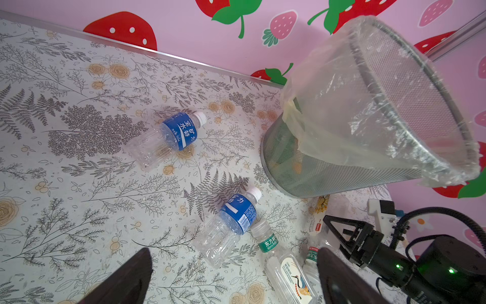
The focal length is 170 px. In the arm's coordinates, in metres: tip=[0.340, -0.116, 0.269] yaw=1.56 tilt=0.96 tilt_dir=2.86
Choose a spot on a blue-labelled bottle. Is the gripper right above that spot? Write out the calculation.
Blue-labelled bottle: at (168, 137)
Spot straight below the gripper: (183, 250)
Offset right in the image ≈ -0.054 m
Offset up in the image ≈ 0.175 m
Image right, in the arm's axes = (cos(yaw), sin(yaw)) = (cos(1.56), sin(1.56)) = (0.011, 1.000)
Image up, in the arm's axes = (-sin(yaw), cos(yaw)) = (-1.000, 0.011)
Move = offset right × image right + offset up × image up = -0.054 × (0.011, 1.000) + 0.175 × (-1.000, 0.011) = (-0.176, -0.052) m
Goal = tip + move = (0.340, -0.116) + (-0.176, -0.052) = (0.164, -0.168) m
Length of the move = √((-0.176)² + (-0.052)²) = 0.184 m
Lined up (within 0.02 m)? 0.184 ≥ 0.02, so no
